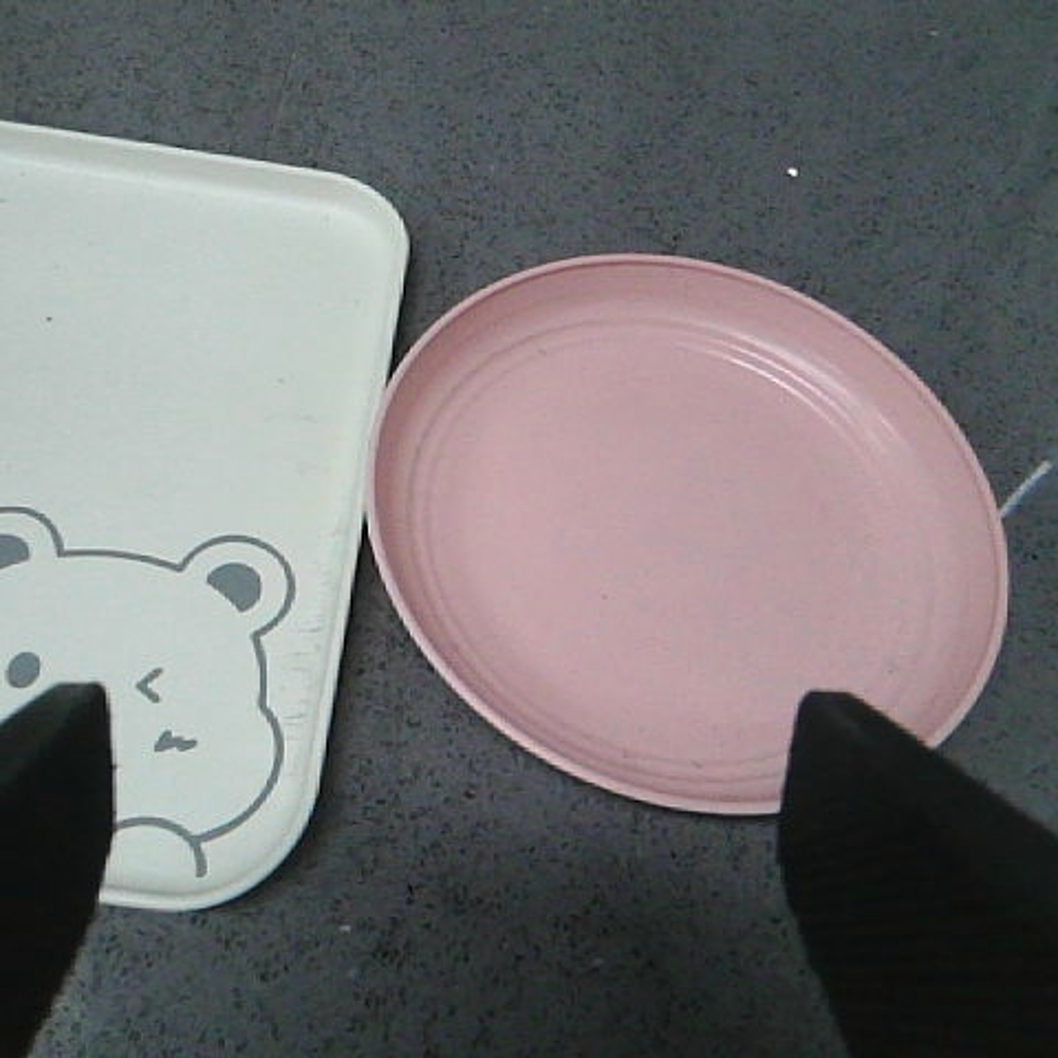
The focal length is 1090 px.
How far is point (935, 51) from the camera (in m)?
0.531
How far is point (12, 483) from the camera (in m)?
0.341
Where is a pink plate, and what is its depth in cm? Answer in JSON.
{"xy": [671, 505], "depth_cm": 36.3}
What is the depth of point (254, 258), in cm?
39.8
